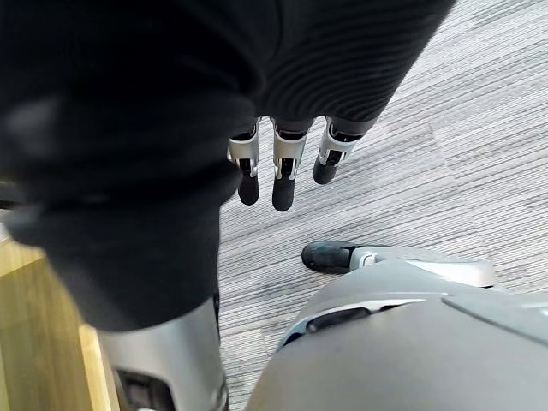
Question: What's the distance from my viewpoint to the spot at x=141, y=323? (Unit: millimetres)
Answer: 55 mm

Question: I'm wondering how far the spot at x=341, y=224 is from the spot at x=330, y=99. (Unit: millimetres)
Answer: 482 mm

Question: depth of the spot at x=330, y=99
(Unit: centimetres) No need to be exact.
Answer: 8 cm

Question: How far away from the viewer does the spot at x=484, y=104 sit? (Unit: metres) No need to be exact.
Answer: 0.47 m

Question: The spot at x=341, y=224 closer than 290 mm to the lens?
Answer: no

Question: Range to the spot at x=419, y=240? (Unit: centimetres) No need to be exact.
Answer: 49 cm

